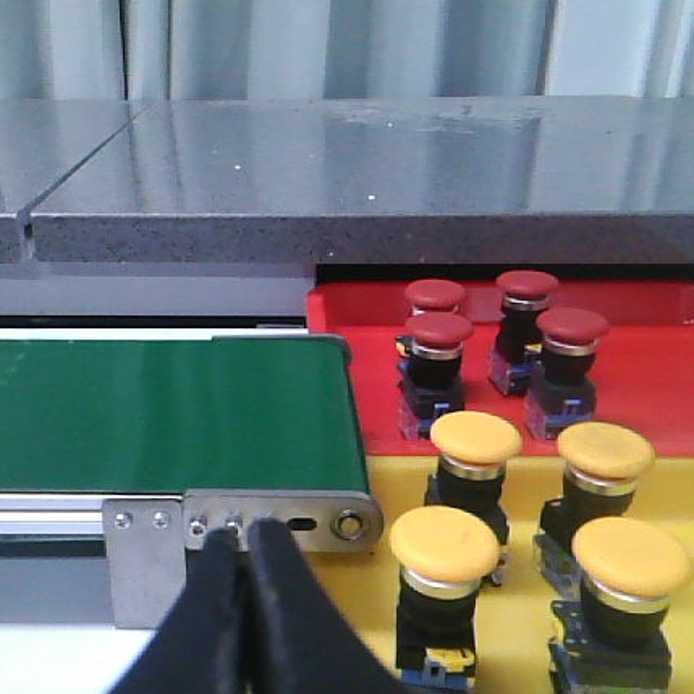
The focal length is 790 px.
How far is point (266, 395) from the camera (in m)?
0.40
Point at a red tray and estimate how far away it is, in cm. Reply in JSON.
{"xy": [677, 372], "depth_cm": 55.3}
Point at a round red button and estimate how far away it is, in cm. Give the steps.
Position in the image: (432, 291)
Opposite edges: (405, 292), (464, 296)
Size in the image = √((464 − 405)² + (296 − 292)²) = 59 px
Actual size ≈ 3.6 cm
Depth = focal length × actual size ÷ size in the image = 790 × 3.6 ÷ 59 = 48.2 cm
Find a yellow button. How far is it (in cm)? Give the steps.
Position in the image: (439, 542)
Opposite edges: (390, 545), (497, 545)
Size in the image = 497 − 390 = 107 px
Actual size ≈ 3.7 cm
Depth = focal length × actual size ÷ size in the image = 790 × 3.7 ÷ 107 = 27.3 cm
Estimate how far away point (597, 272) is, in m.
0.61
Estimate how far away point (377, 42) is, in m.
1.14
